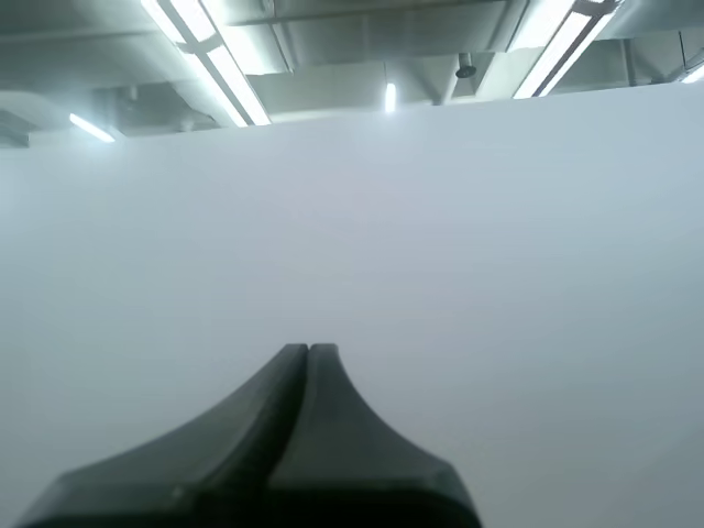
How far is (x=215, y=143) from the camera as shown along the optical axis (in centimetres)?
56.9

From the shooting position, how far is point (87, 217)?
566mm

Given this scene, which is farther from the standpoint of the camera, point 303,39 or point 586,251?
point 303,39

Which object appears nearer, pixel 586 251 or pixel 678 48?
pixel 586 251

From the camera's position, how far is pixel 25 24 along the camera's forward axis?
2.103 m

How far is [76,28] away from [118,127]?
97.4 centimetres

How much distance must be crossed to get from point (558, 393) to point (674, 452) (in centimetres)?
14.7

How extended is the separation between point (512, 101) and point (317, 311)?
0.362m

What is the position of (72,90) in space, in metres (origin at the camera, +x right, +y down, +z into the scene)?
(-1.765, -1.057, 2.596)

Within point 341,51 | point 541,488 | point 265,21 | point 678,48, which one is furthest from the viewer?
point 678,48

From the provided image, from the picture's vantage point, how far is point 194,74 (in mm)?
2556

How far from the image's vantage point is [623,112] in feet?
1.743

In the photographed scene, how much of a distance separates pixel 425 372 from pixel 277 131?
358 mm

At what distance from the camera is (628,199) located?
51.8cm

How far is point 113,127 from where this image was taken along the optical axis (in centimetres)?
298.9

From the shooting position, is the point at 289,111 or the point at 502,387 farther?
the point at 289,111

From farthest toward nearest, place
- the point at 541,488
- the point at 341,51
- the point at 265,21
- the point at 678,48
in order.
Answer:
the point at 678,48, the point at 341,51, the point at 265,21, the point at 541,488

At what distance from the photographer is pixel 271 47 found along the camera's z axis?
226.0cm

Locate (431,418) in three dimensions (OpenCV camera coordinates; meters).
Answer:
(0.085, 0.185, 0.507)

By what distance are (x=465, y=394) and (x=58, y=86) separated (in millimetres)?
3069

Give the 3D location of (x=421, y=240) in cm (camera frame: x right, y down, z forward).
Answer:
(7.6, -2.8, 52.5)

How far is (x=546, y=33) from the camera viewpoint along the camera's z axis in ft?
7.730

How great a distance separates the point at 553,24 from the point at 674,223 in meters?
2.267
